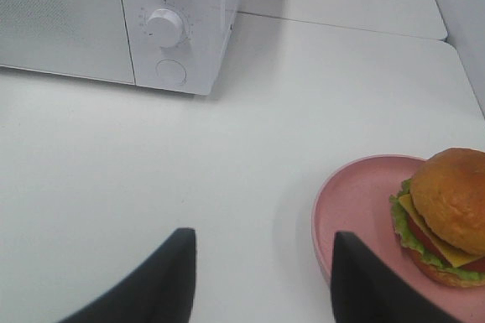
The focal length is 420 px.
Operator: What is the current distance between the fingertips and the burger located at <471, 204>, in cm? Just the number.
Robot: 27
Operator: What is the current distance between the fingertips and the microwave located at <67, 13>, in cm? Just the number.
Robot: 43
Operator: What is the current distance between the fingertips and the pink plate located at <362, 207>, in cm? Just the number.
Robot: 31
